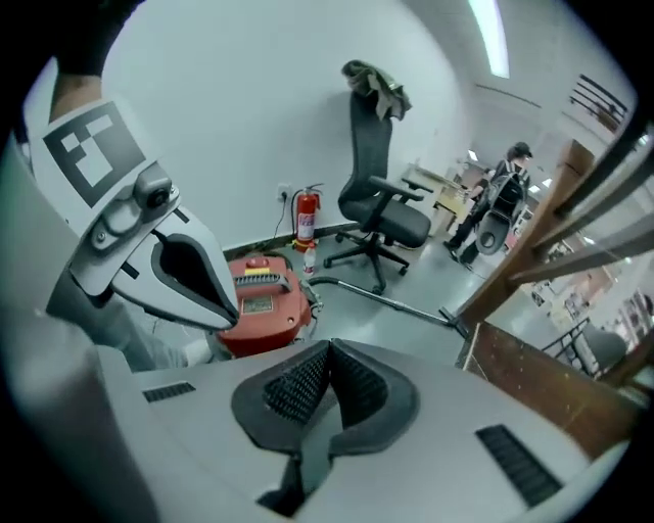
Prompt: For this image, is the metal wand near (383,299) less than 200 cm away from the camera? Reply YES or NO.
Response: YES

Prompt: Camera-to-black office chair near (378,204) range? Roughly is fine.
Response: 68 cm

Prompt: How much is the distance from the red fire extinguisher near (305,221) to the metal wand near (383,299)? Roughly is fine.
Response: 73 cm

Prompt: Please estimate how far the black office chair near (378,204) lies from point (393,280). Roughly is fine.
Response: 67 cm

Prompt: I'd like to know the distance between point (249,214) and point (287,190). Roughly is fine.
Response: 29 cm

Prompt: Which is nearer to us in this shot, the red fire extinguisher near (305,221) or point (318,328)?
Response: point (318,328)

